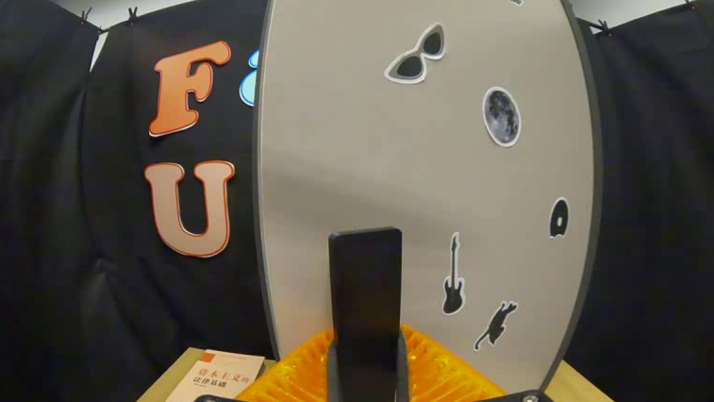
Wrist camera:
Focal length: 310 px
- d(the door handle at (366, 320), the surface at (207, 241)): 74.4 cm
- Distance (the surface at (231, 68), the surface at (208, 242)): 53.8 cm
- Euclidean distance the surface at (626, 186) to the surface at (347, 317): 113.8 cm
- camera range to the door handle at (366, 320): 13.4 cm
- depth at the surface at (231, 68): 71.5 cm
- the surface at (124, 216) distance from viewpoint: 77.5 cm
